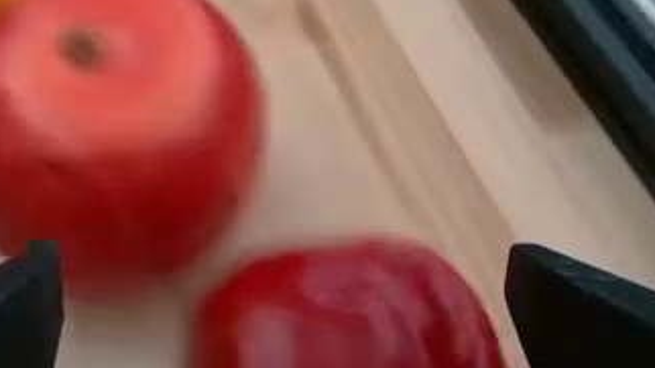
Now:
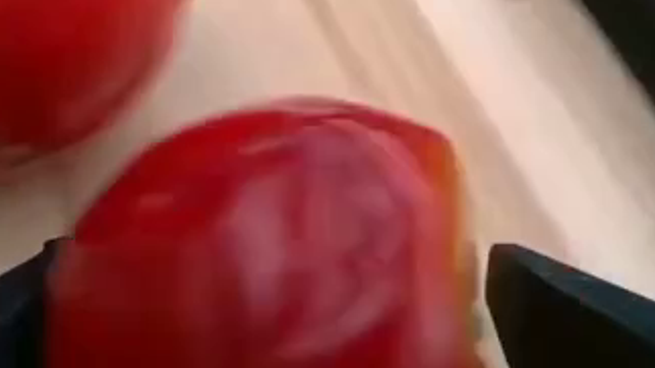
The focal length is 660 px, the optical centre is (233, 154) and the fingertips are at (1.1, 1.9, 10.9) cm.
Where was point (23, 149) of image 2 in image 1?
[150, 275]
